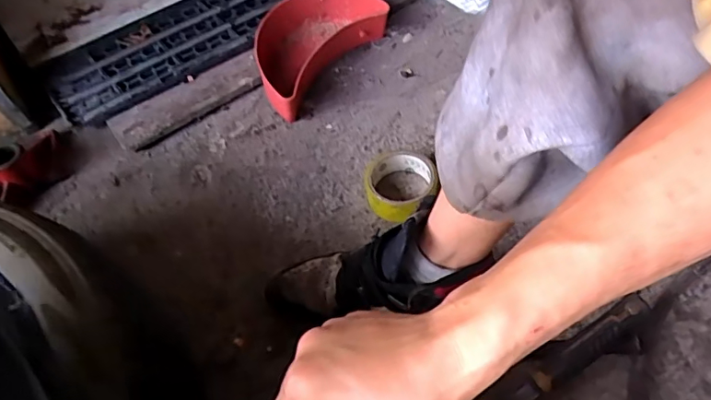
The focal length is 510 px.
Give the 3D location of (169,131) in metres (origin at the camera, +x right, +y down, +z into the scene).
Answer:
(-0.284, -0.106, 0.805)

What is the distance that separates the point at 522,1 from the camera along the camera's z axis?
0.292m

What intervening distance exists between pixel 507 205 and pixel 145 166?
0.588 m

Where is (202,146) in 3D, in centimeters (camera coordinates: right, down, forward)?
(-23.3, -8.4, 80.2)

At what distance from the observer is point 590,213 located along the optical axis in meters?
0.253

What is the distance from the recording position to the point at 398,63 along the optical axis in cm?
87.0

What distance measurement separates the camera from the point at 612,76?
315 mm

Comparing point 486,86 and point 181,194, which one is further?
point 181,194

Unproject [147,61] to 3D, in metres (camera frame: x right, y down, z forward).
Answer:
(-0.339, -0.229, 0.857)

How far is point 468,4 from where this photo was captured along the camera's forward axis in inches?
32.99

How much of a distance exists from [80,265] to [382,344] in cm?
31.7

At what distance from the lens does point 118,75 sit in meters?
0.848

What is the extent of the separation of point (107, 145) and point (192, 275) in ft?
0.904

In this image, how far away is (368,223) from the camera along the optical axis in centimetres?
70.0

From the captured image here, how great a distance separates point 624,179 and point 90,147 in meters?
0.778

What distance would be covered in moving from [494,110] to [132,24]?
771mm

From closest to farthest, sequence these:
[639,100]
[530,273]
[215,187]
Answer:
[530,273], [639,100], [215,187]

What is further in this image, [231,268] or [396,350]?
[231,268]

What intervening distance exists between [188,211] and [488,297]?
0.573m

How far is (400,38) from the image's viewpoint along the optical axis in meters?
0.909

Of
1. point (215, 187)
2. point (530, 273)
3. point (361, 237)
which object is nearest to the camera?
point (530, 273)

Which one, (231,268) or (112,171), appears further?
(112,171)

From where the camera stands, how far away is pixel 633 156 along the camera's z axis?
10.02 inches
